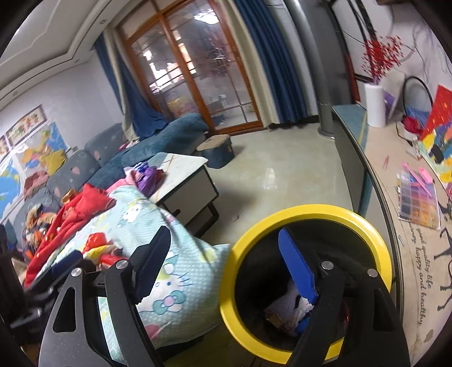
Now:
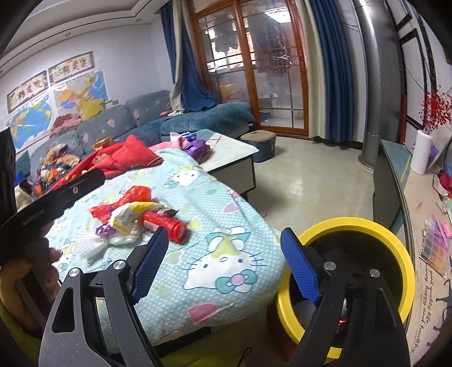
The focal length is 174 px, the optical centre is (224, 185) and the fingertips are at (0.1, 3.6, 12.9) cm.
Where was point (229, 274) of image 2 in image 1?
[162, 297]
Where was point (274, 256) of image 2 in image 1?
[200, 273]
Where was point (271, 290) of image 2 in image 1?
[208, 304]
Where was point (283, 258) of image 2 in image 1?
[211, 273]
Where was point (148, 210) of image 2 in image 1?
[103, 253]
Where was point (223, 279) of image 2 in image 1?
[158, 302]
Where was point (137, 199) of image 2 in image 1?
[94, 246]
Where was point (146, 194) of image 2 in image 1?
[101, 238]
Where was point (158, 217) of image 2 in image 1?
[110, 257]
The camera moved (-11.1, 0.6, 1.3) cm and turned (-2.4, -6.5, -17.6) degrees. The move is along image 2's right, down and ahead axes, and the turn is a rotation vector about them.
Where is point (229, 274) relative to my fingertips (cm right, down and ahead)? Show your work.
In image 1: (162, 297)
Lens distortion: too large to triangulate
Depth ≈ 19.5 cm
Right of the camera ≈ 0.6 cm
Down from the camera ≈ 11.0 cm
Offset = (right, down, depth) − fingertips = (0.6, 11.0, 19.5) − (0.1, 3.6, 12.9) = (0.5, 7.4, 6.6) cm
If I closed now, would that point be between the fingertips? no
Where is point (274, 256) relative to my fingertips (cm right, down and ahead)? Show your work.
In image 1: (200, 273)
Lens distortion: too large to triangulate
Depth ≈ 21.6 cm
Right of the camera ≈ 6.8 cm
Down from the camera ≈ 9.7 cm
Offset = (right, down, depth) − fingertips = (6.8, 9.7, 21.6) − (0.1, 3.6, 12.9) = (6.7, 6.1, 8.7) cm
If I closed now, would that point be between the fingertips? no
